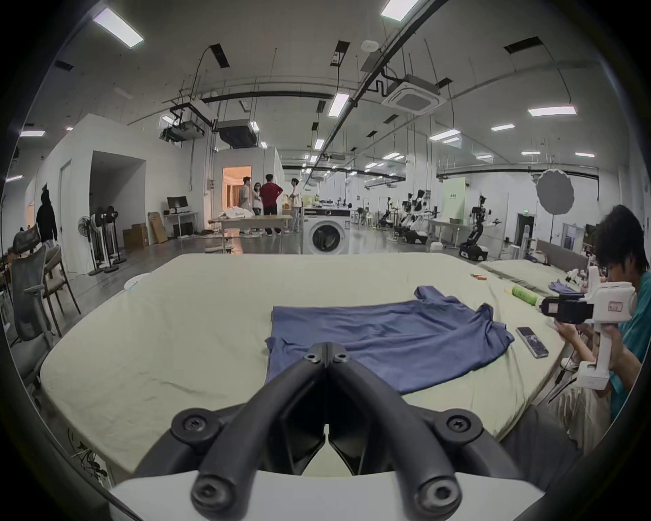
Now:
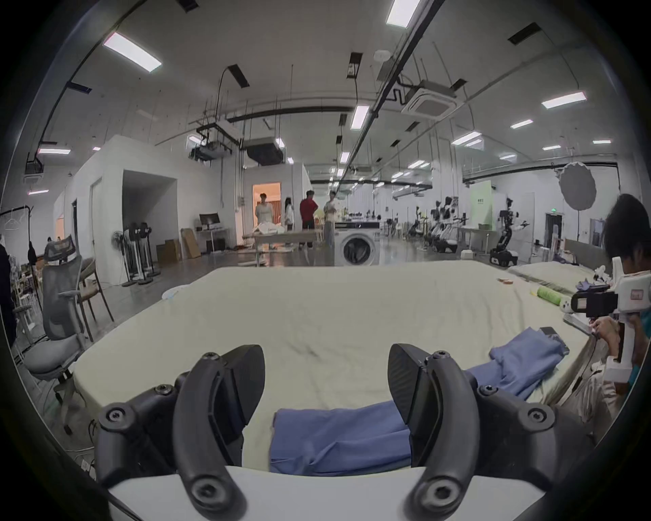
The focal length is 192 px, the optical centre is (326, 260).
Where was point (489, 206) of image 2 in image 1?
[462, 202]
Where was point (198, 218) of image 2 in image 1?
[165, 201]
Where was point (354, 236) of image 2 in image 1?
[323, 223]
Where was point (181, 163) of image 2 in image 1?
[152, 144]
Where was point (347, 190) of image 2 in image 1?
[319, 177]
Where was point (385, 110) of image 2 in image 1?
[364, 100]
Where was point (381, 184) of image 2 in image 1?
[354, 173]
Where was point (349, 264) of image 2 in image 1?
[318, 251]
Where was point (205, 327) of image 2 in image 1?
[164, 323]
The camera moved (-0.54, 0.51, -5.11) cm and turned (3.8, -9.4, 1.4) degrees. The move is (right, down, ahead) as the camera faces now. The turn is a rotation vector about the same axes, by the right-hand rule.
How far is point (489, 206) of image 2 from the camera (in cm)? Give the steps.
Same point in image 1: (462, 202)
Lens distortion: too large to triangulate
Estimated depth ≈ 396.5 cm
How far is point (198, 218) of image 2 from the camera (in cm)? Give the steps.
Same point in image 1: (165, 201)
Lens distortion: too large to triangulate
Estimated depth ≈ 525.1 cm
